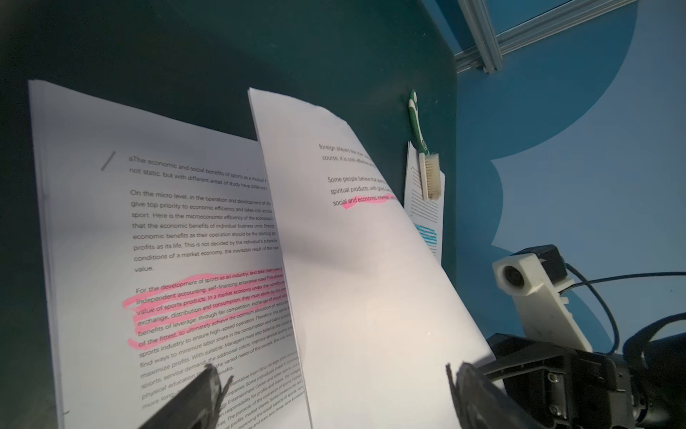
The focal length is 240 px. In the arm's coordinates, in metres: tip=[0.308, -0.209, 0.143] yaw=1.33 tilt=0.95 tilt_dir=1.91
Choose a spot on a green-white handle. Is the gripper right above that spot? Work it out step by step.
Green-white handle: pixel (427, 174)
Where the gripper would land: (206, 306)
Gap right in the image ≈ 0.386 m
Gap up in the image ≈ 0.153 m
Image right, in the arm's axes = (cos(yaw), sin(yaw)) = (cos(1.33), sin(1.33)) = (0.238, 0.971)
Image up, in the arm's axes = (-sin(yaw), cos(yaw)) = (-0.971, 0.238)
Move = gap right × image right + gap up × image up = 0.386 × (0.238, 0.971) + 0.153 × (-0.971, 0.238) = (-0.057, 0.411) m
New position = tip + move = (0.308, -0.209) + (-0.057, 0.411) = (0.251, 0.202) m
Length of the move = √((-0.057)² + 0.411²) = 0.415 m
Lined up (within 0.02 m)? 0.415 ≥ 0.02, so no
